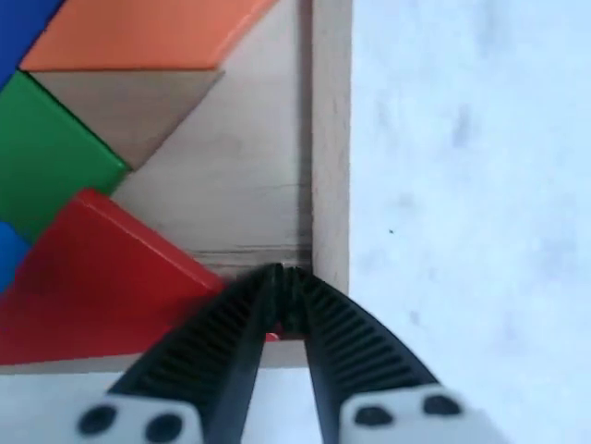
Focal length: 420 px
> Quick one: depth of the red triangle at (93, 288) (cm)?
12.5 cm.
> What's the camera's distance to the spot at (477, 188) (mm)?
121 mm.
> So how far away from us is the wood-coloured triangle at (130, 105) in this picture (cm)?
11.1 cm.
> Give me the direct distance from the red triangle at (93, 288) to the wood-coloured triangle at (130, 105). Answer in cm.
5.5 cm.
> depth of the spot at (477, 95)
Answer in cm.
11.5 cm.
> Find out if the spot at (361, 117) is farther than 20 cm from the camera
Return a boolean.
False
